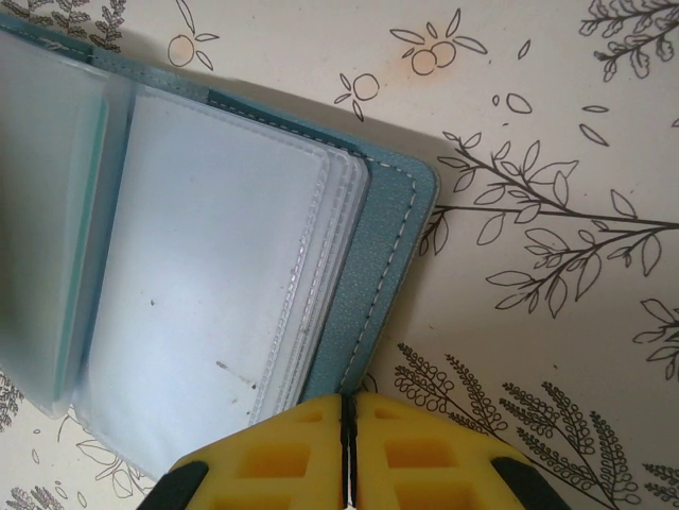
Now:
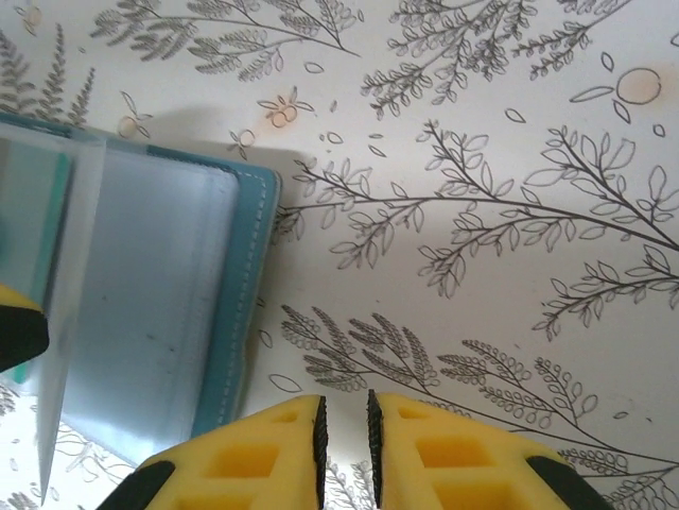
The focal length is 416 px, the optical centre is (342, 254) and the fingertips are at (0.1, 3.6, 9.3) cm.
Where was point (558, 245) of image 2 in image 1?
out of view
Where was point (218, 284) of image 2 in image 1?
[323, 313]
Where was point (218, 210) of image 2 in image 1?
[332, 212]
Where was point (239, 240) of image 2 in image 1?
[362, 259]
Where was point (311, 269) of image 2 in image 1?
[451, 301]
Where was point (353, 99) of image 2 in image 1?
[564, 40]
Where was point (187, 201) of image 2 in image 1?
[284, 191]
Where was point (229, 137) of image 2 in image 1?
[339, 83]
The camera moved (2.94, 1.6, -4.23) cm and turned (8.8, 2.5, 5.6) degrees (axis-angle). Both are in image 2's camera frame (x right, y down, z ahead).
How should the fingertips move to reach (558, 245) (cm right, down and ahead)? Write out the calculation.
Same point in image 1: out of view, so can't triangulate
Depth ≈ 10.3 cm
Right of the camera = (x - centre x) * depth / focal length = (558 - 342) * 10.3 / 416 = 5.3 cm
Down from the camera = (y - centre y) * depth / focal length = (245 - 254) * 10.3 / 416 = -0.2 cm
From the fingertips = (right, down, depth) - fingertips = (5.3, -0.2, 10.3) - (0.1, 3.6, 9.3) = (5.2, -3.8, 1.0) cm
Between the fingers? no
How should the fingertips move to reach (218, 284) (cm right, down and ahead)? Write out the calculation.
Same point in image 1: (323, 313)
Lens distortion: small
With the camera's turn undone = (323, 313) rotated by (-8.8, -2.5, -5.6) degrees = (313, 383)
Parallax in y = 383 - 284 = 99 px
Pixels from centre = 383 - 254 = 129 px
Depth = (focal length * move down - pixels from centre * move ahead) / parallax = (416 * 1.6 - 129 * (-4.23)) / 99 = (665.6 - (-545.67)) / 99 = 1211.27 / 99 = 12.2 cm
Right of the camera = (x - centre x) * depth / focal length = (218 - 342) * 12.2 / 416 = -3.6 cm
Down from the camera = (y - centre y) * depth / focal length = (284 - 254) * 12.2 / 416 = 0.9 cm
From the fingertips = (right, down, depth) - fingertips = (-3.6, 0.9, 12.2) - (0.1, 3.6, 9.3) = (-3.7, -2.7, 2.9) cm
Between the fingers? no
